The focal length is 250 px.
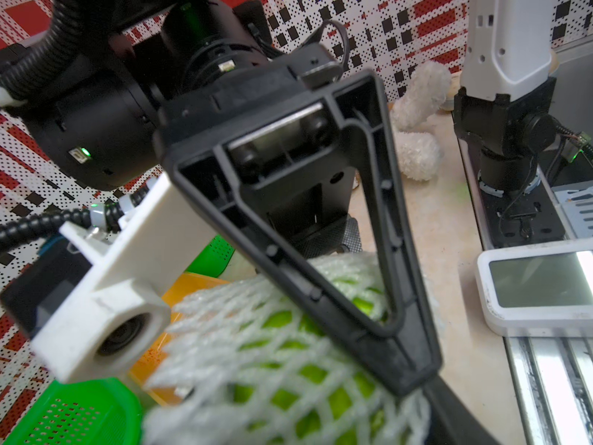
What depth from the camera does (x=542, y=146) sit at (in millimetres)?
237

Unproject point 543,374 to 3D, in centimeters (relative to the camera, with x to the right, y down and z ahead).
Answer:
(23.0, 13.3, 21.3)

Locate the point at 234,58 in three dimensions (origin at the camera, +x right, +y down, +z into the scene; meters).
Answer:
(-0.028, -0.071, 0.118)

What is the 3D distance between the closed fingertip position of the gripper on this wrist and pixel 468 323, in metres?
0.260

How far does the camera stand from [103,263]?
0.308 ft

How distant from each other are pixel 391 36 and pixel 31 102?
0.581 meters

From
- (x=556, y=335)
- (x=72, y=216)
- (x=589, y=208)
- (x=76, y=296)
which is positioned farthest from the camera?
(x=589, y=208)

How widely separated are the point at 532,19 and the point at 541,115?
0.081 m

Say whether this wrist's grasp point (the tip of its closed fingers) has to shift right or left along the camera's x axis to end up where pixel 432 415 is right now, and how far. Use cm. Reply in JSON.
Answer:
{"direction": "right", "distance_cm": 2.4}

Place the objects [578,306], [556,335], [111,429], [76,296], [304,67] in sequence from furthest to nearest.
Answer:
[111,429] > [556,335] > [578,306] > [76,296] > [304,67]

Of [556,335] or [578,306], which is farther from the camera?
[556,335]

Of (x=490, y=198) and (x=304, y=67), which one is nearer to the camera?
(x=304, y=67)

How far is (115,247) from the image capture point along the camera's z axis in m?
0.094

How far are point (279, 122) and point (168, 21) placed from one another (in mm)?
130

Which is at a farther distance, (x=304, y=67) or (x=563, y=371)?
(x=563, y=371)

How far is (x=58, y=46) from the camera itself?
0.396 ft

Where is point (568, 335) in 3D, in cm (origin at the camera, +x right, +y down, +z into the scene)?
(25.2, 9.8, 20.9)

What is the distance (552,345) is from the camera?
8.63 inches

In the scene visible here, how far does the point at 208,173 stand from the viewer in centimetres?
6.5

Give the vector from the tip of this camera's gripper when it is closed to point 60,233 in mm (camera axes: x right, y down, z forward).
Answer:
(-101, -46, 12)

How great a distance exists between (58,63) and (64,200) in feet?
2.011

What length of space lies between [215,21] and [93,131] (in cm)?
8.0

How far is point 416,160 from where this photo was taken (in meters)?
0.365

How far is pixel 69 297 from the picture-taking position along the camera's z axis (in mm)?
92

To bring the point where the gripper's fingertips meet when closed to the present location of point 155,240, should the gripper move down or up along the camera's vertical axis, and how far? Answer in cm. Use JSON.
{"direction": "up", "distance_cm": 4.3}

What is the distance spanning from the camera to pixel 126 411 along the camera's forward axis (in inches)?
12.73

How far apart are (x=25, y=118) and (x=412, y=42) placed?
1.979 ft
